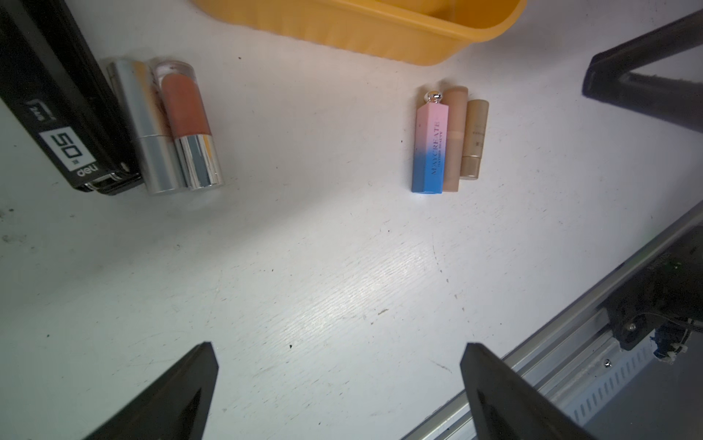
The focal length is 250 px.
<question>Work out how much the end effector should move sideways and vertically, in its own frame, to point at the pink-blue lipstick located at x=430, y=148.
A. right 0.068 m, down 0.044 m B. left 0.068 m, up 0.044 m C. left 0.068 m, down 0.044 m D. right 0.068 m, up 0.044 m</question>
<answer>D. right 0.068 m, up 0.044 m</answer>
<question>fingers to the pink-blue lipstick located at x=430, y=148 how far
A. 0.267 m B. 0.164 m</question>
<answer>B. 0.164 m</answer>
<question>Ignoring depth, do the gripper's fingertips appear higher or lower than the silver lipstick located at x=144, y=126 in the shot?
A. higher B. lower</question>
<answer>B. lower</answer>
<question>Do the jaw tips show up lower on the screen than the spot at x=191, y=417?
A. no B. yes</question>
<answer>A. no</answer>
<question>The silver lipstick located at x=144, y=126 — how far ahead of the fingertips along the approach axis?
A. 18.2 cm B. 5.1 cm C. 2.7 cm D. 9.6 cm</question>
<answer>D. 9.6 cm</answer>
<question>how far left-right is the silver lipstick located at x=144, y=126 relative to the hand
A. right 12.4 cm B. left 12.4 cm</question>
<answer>B. left 12.4 cm</answer>
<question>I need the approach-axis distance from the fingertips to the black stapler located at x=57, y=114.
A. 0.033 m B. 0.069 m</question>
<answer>B. 0.069 m</answer>
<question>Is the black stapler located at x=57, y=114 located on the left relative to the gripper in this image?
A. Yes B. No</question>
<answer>A. Yes</answer>
